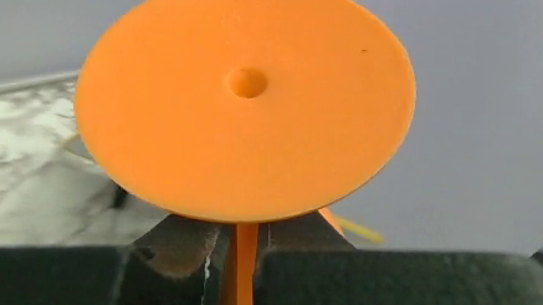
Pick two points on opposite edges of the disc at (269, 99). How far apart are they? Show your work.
Actual span ≈ 7.4 cm
Edge pixels: (75, 99), (414, 99)
Span in pixels = 414 - 75 = 339 px
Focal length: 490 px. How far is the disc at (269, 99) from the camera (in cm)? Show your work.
Distance = focal length · actual span / span in pixels = 490 · 7.4 / 339 = 10.7 cm
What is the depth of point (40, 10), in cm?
65.2
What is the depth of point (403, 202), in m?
0.74
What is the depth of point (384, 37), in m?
0.11
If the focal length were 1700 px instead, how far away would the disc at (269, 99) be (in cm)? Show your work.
Distance = focal length · actual span / span in pixels = 1700 · 7.4 / 339 = 37.1 cm
